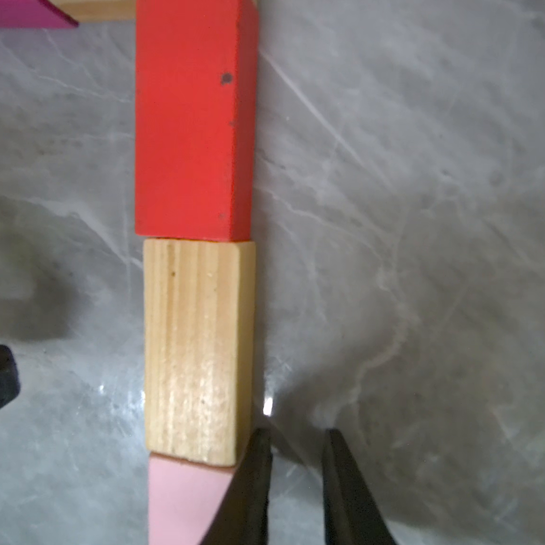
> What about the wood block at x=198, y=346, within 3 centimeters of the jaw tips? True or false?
false
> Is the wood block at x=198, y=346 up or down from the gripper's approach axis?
up
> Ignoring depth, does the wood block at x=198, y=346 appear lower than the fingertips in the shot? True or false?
false
